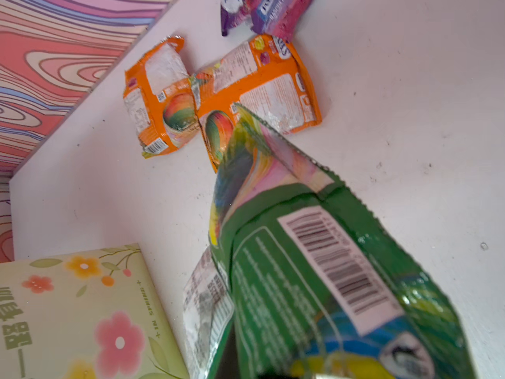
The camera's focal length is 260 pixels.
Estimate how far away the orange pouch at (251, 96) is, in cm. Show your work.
Physical span ≈ 13.9 cm
Endpoints: (199, 121), (306, 71)
Span in the image = √((306 - 199)² + (121 - 71)²) = 118 px
Depth = focal length · physical span / span in the image = 260 · 13.9 / 118 = 30.6 cm
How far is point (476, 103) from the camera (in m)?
0.22
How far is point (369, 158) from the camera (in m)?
0.26
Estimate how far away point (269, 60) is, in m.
0.30
